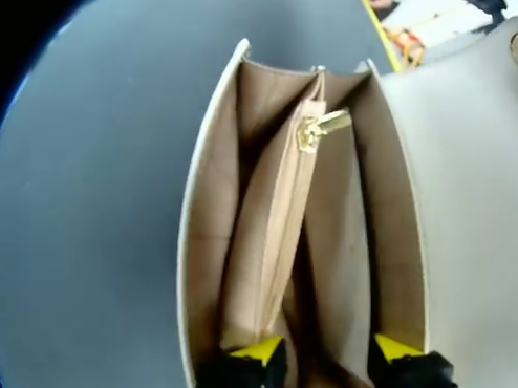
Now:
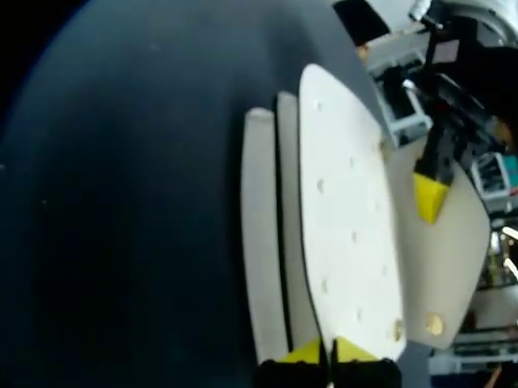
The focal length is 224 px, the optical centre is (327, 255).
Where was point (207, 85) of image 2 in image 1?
[170, 106]
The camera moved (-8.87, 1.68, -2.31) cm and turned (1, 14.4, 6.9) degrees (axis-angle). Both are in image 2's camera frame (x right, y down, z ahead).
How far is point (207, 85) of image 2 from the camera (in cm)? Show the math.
Same point in image 1: (170, 106)
Lens distortion: too large to triangulate
Depth ≈ 11.0 cm
